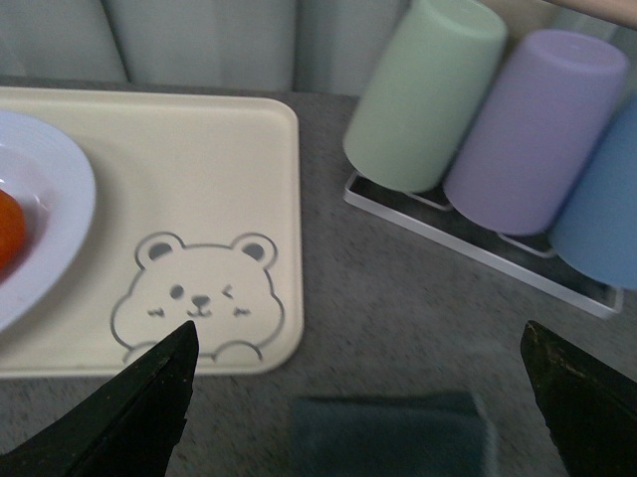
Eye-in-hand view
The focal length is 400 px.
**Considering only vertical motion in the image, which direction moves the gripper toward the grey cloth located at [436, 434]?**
down

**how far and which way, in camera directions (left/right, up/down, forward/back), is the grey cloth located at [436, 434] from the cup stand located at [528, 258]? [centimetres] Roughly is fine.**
left by 10 centimeters; down by 10 centimeters; back by 9 centimeters

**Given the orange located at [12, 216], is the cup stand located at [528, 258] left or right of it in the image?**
right

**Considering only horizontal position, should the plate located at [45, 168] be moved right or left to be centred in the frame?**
right

